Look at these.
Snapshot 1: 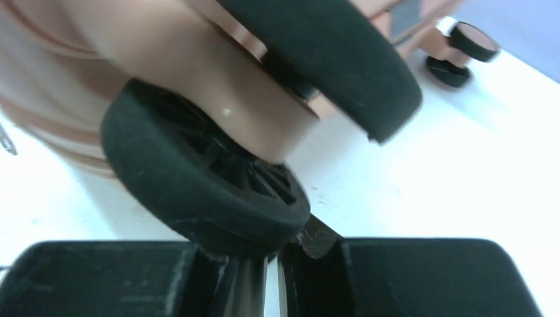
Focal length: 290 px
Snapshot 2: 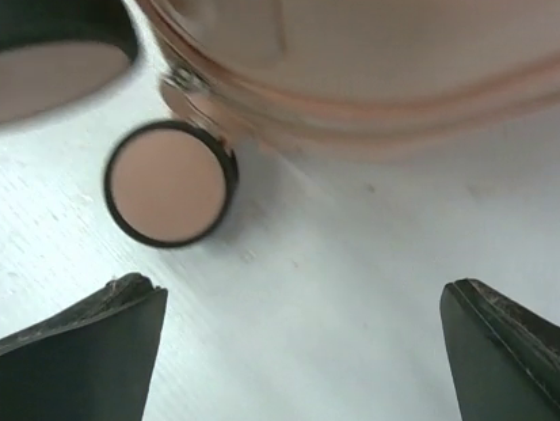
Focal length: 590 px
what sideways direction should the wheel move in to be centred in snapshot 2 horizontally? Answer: Right.
